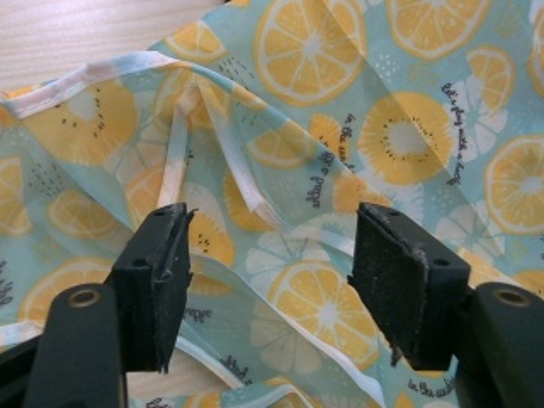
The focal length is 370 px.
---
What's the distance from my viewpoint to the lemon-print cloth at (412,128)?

Approx. 6.5 inches

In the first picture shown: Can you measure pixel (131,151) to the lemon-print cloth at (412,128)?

Approx. 4.7 inches

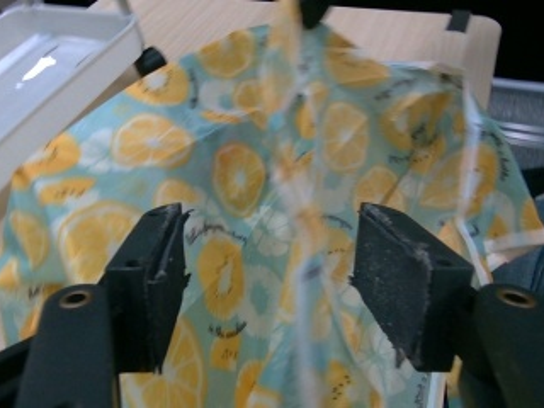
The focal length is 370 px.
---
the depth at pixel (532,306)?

Approx. 2.6 inches

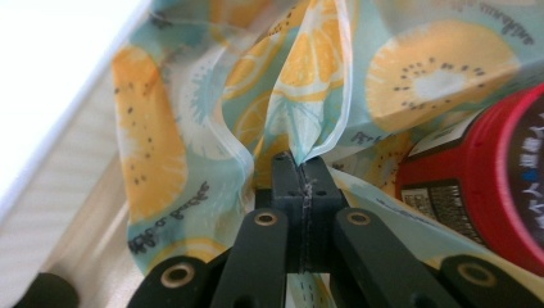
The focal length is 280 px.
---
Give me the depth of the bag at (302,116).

Approx. 3.8 inches

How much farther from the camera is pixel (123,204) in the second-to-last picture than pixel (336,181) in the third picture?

3.9 inches

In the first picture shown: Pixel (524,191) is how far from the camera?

Approx. 6.8 inches

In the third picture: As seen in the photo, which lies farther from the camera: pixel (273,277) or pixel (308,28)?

Pixel (308,28)

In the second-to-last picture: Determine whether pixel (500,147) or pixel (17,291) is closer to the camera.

Pixel (17,291)

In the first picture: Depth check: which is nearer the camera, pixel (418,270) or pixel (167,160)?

Pixel (418,270)

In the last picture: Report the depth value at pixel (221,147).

Approx. 3.9 inches

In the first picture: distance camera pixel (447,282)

Approx. 3.0 inches

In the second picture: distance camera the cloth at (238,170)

Approx. 9.7 inches

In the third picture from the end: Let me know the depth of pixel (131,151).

Approx. 5.6 inches

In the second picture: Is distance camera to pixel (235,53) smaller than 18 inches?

Yes

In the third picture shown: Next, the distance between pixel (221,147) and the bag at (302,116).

Approx. 1.2 inches

